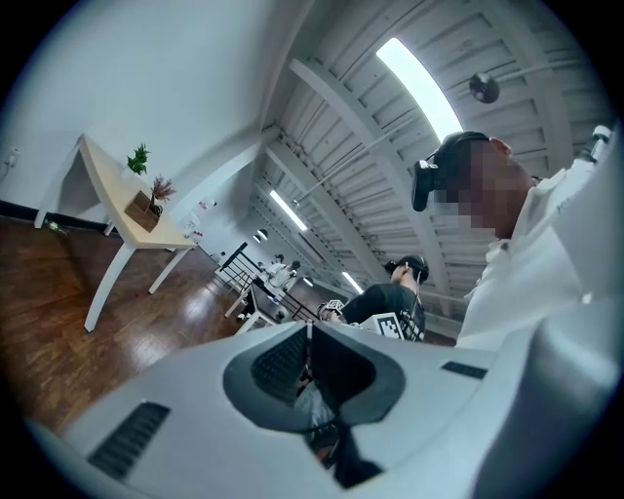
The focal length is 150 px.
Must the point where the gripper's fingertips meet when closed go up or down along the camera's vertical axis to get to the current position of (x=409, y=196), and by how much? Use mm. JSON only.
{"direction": "up", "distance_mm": 670}

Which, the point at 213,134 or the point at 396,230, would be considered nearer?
the point at 213,134

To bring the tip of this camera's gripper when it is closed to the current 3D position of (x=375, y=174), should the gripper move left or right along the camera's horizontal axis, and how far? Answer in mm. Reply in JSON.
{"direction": "right", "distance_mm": 932}

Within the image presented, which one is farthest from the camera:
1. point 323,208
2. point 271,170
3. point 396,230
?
point 271,170

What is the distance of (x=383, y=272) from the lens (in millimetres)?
3562

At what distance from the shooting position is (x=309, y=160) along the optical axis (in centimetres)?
246.9

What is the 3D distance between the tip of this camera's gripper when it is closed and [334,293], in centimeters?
552.2

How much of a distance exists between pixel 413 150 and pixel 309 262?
4283 millimetres

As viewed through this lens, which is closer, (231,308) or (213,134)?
(213,134)

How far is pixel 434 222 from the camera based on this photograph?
1.74m

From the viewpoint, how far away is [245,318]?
2.32m

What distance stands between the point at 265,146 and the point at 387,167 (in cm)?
214.6

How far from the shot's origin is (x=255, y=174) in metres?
3.80

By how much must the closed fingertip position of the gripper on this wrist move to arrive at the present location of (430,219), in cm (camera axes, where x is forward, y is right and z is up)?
(164.5, 171.9, 47.5)

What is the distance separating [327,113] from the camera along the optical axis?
1546mm

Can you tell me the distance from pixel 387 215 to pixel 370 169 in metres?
0.85

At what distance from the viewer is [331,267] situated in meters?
4.92

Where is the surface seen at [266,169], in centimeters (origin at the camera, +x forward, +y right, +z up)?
(364.8, -118.1, 218.6)

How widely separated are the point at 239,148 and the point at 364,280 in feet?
14.36

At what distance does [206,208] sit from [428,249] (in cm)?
382.8

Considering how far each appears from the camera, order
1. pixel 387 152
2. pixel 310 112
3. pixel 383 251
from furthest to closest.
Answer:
1. pixel 383 251
2. pixel 310 112
3. pixel 387 152

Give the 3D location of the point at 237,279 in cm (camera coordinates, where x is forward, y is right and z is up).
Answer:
(384.8, -203.3, -84.7)

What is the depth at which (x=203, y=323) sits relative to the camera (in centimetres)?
149.6

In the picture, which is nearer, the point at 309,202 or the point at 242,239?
the point at 309,202

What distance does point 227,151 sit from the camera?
1852 millimetres

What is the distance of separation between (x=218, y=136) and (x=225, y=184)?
163.6 centimetres

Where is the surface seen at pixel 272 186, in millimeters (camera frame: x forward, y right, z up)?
(4184, -1132, 1890)
